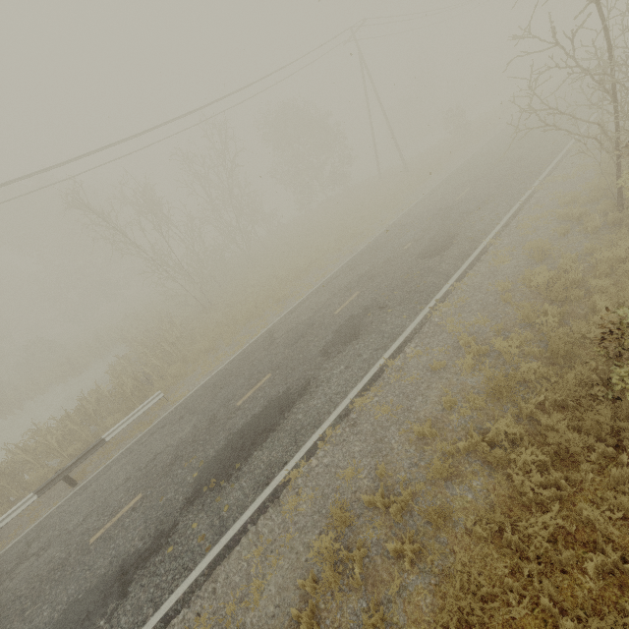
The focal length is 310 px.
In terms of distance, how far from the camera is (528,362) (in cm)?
712

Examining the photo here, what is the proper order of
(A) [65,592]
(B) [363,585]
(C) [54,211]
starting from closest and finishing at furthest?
1. (B) [363,585]
2. (A) [65,592]
3. (C) [54,211]

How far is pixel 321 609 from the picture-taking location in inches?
201

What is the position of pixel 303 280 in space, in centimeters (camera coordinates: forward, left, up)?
(1881, 68, 203)

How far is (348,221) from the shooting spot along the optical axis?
24.5m

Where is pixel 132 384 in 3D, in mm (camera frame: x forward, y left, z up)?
(14469, 8387, -3233)

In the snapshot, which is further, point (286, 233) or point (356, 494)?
point (286, 233)

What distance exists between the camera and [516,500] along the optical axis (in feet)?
17.2

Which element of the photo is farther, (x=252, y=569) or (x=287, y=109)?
(x=287, y=109)

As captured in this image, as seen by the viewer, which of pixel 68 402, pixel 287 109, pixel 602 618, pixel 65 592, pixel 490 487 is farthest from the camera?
pixel 287 109

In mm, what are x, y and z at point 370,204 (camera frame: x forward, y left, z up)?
(26891, -4748, 9370)

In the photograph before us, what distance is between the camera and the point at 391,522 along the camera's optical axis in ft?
18.7

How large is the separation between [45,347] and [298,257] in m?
30.6

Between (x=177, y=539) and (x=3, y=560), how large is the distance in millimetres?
7260

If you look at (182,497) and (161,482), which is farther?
(161,482)

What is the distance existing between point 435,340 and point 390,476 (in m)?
4.18

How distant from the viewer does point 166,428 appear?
11578mm

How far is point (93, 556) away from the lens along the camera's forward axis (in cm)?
798

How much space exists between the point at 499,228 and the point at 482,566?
11.6 m

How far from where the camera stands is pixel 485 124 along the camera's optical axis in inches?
1170

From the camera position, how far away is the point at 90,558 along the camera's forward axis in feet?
26.2
